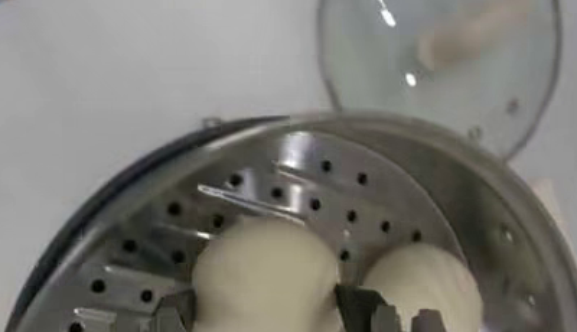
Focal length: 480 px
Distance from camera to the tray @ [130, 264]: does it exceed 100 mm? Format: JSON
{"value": true}
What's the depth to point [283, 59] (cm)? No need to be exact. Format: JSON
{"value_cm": 42}
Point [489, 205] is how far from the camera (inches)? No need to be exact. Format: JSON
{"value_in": 10}
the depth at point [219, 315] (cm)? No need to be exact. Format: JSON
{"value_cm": 23}
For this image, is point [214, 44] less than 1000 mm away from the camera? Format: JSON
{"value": true}
